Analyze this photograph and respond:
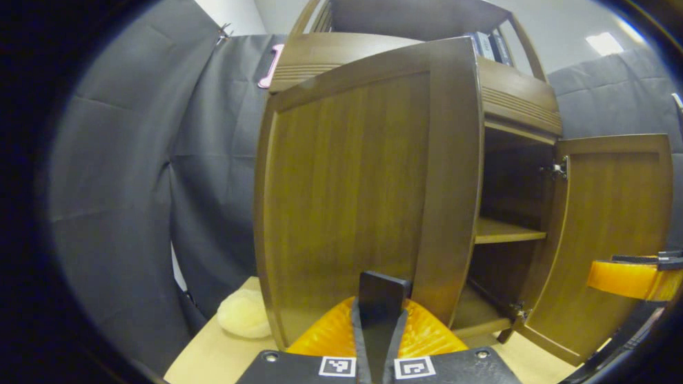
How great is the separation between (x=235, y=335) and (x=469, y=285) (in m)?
0.796

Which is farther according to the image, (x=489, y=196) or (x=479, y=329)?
(x=489, y=196)

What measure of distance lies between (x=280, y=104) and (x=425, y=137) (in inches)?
8.84

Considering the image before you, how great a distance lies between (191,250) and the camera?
0.776m

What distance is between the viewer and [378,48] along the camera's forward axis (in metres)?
0.305

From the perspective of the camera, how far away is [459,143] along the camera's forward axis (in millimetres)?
124

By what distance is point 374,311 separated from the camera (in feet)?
0.387

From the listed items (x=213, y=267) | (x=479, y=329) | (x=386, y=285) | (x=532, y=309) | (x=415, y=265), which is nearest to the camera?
(x=386, y=285)

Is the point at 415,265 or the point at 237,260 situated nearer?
the point at 415,265

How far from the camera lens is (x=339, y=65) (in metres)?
0.305

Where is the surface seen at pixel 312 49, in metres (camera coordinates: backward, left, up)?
(-0.309, 0.063, 0.282)

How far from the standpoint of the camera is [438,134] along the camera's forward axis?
13.3cm

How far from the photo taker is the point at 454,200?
0.425 feet

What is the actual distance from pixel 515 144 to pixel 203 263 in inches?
47.89

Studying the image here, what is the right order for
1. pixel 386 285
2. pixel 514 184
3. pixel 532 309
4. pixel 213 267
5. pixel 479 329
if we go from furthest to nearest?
pixel 213 267, pixel 514 184, pixel 479 329, pixel 532 309, pixel 386 285

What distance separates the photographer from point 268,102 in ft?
1.015

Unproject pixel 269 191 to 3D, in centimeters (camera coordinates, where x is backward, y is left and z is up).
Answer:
(-29.8, 10.1, 0.1)

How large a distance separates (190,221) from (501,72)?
115.0 cm

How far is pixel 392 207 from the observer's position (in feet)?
0.507

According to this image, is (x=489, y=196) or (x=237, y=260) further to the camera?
(x=237, y=260)

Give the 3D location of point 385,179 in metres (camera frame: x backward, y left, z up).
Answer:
(-0.158, -0.032, 0.010)

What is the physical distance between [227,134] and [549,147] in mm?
1085

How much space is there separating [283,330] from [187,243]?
731mm
